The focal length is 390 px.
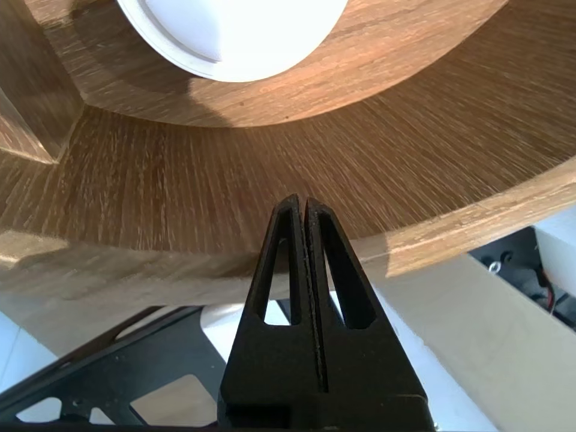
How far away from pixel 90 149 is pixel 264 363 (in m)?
0.116

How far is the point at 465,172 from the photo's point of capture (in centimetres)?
15.3

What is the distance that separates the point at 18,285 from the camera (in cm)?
10.0

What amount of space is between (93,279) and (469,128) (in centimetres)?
15.8

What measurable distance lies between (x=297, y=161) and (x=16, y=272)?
0.382 ft

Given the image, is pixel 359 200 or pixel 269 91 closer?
pixel 359 200

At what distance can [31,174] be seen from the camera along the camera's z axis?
0.118 m

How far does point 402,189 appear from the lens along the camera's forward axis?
0.151 m

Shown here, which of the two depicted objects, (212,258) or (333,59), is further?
(333,59)

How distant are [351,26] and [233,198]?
0.367 ft

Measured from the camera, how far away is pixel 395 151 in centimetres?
17.3

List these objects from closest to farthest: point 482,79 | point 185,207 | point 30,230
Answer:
1. point 30,230
2. point 185,207
3. point 482,79

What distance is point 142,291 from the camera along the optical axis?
0.368ft

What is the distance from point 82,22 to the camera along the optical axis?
163 mm

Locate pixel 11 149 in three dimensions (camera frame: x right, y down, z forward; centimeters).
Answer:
(-8.9, -2.1, 12.1)

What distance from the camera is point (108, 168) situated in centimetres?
14.0

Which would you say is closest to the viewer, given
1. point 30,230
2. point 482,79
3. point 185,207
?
point 30,230

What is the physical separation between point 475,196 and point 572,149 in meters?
0.038

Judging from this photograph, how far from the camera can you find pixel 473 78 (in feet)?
0.632

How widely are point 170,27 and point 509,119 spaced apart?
13.8 cm

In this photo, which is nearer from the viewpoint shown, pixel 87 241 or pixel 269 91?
pixel 87 241

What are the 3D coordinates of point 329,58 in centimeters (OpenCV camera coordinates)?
(2.1, -8.0, 19.9)

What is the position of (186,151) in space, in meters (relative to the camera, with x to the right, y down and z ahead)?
(-0.046, -0.029, 0.173)
